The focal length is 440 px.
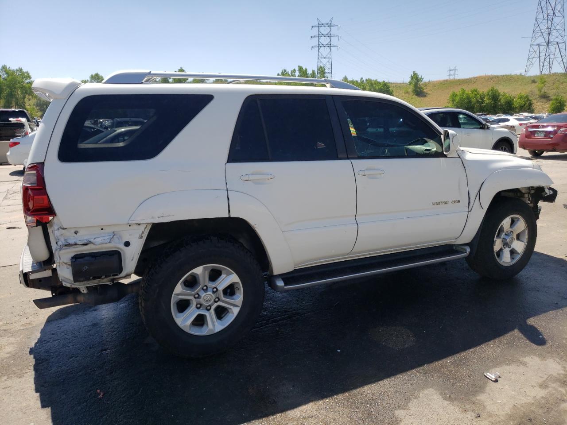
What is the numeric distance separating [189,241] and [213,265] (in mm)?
248

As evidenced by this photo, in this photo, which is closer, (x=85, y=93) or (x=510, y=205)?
(x=85, y=93)

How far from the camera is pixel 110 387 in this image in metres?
3.07

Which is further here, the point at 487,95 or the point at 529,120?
the point at 487,95

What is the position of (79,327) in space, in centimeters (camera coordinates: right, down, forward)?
(-184, 104, 398)

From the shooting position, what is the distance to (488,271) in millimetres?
4672

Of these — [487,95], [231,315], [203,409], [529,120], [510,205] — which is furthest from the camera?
[487,95]

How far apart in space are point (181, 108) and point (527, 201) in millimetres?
3945

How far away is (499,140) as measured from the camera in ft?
44.4

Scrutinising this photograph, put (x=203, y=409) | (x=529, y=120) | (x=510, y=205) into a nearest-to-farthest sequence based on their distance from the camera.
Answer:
(x=203, y=409) < (x=510, y=205) < (x=529, y=120)

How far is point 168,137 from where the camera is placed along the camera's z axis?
3217 millimetres

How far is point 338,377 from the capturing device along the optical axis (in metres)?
3.16

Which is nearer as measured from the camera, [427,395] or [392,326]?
[427,395]

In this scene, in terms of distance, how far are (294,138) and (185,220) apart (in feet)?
3.62

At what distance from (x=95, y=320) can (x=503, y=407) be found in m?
3.42

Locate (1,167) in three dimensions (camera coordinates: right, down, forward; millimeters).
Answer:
(-10804, -1737, 16875)

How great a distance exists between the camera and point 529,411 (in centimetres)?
281

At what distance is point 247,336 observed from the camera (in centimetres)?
378

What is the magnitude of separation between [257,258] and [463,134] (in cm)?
1075

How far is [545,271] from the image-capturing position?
5188 mm

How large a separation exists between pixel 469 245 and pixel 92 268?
360 centimetres

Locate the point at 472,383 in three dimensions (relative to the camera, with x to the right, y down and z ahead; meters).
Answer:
(1.33, 1.20, 3.10)

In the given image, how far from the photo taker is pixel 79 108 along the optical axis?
9.98ft
